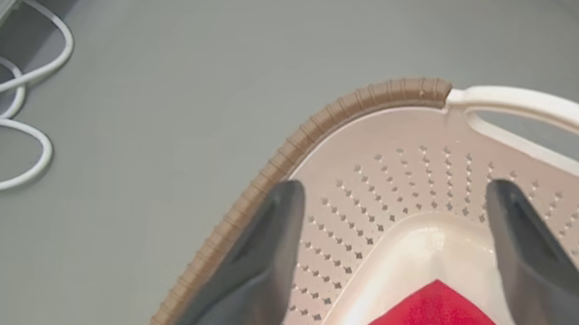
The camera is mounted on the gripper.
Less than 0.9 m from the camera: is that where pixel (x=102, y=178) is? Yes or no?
Yes
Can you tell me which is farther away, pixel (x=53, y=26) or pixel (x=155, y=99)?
pixel (x=53, y=26)
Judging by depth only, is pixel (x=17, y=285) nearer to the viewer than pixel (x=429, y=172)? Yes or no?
No
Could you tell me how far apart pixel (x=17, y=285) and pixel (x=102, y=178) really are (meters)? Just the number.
0.113
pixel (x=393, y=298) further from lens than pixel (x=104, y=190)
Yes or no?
No
